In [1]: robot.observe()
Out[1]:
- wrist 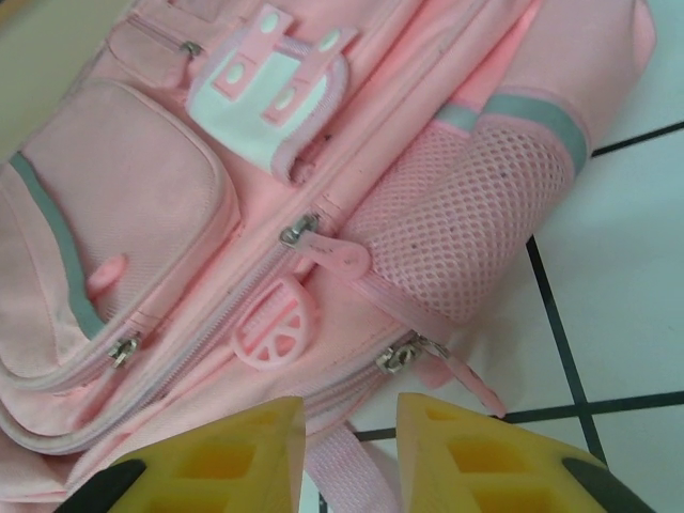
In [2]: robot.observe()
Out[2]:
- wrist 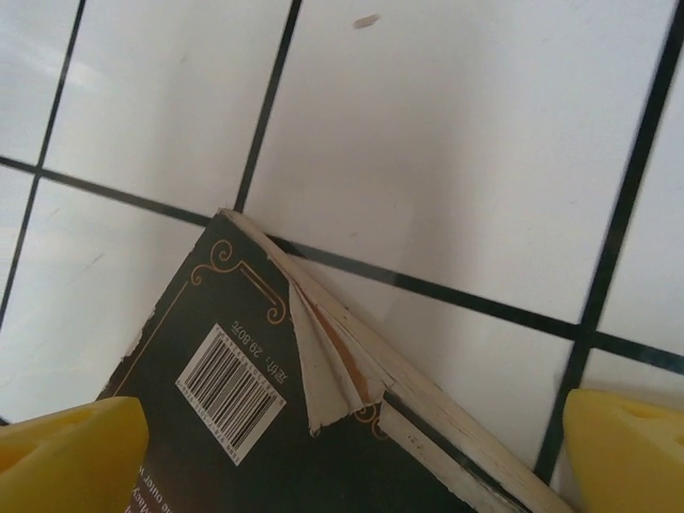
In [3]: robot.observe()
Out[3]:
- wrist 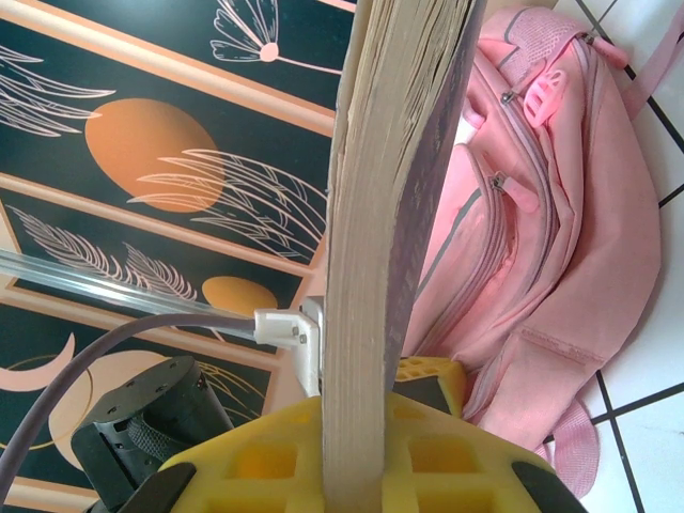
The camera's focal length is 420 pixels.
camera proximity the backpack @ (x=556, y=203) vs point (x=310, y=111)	the backpack @ (x=556, y=203)
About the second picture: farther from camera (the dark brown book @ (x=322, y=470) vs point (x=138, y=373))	point (x=138, y=373)
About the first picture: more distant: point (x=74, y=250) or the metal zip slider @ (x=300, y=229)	point (x=74, y=250)
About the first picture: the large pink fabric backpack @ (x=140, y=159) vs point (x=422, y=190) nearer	point (x=422, y=190)
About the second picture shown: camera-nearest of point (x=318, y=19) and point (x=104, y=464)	point (x=104, y=464)
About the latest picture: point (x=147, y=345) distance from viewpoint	0.960 m
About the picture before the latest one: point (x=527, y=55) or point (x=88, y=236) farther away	point (x=88, y=236)
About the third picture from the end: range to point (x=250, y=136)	0.201 m
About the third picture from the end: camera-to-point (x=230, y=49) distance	0.240 m
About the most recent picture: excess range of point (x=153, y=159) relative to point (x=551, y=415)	0.457 m
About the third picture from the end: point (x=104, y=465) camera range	0.173 m
